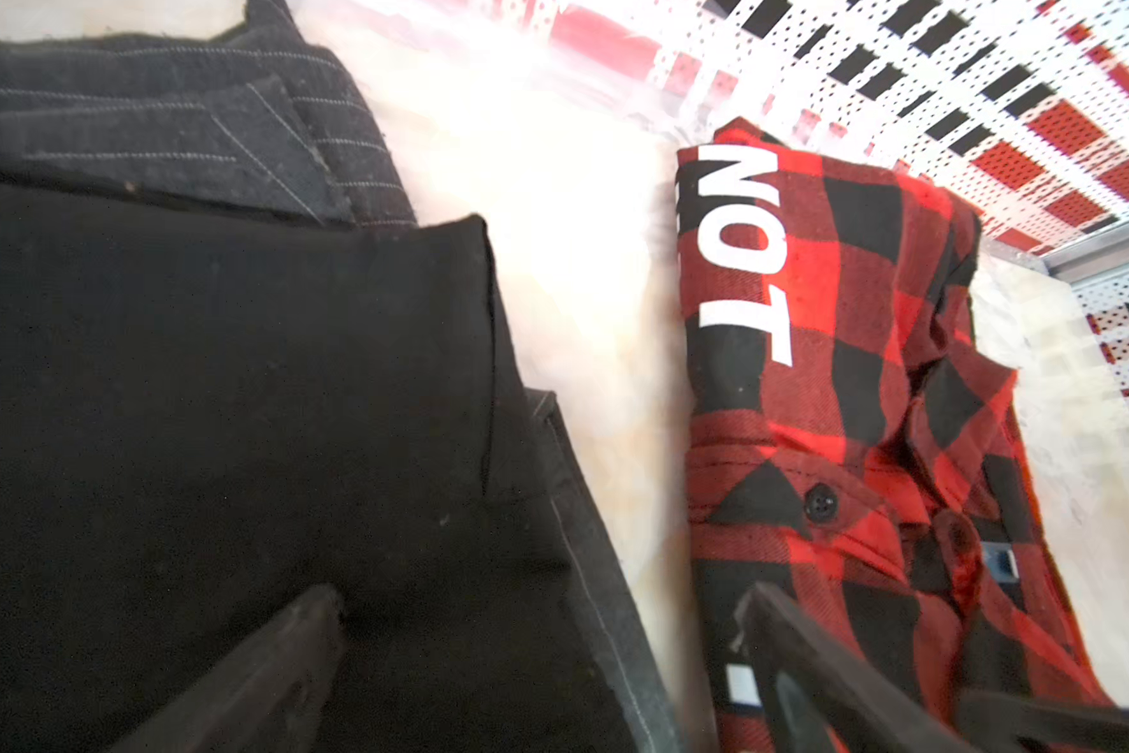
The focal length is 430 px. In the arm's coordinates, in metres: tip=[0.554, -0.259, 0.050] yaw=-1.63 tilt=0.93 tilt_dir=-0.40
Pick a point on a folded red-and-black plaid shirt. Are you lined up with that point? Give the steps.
Folded red-and-black plaid shirt: at (847, 359)
Going straight down, the gripper lands at: (489, 596)
Offset right in the picture ≈ 0.134 m
Offset up in the picture ≈ 0.077 m
Picture right, in the arm's axes = (cos(yaw), sin(yaw)) = (cos(-1.63), sin(-1.63)) = (-0.059, -0.998)
Picture up, in the arm's axes = (-sin(yaw), cos(yaw)) = (0.998, -0.059)
Move = offset right * picture right + offset up * picture up = 0.134 * (-0.059, -0.998) + 0.077 * (0.998, -0.059) = (0.069, -0.138) m
Goal = tip + move = (0.554, -0.259) + (0.069, -0.138) = (0.623, -0.397) m
Distance to move = sqrt(0.069^2 + (-0.138)^2) = 0.154 m
Lined up (within 0.02 m)? 0.154 >= 0.02, so no
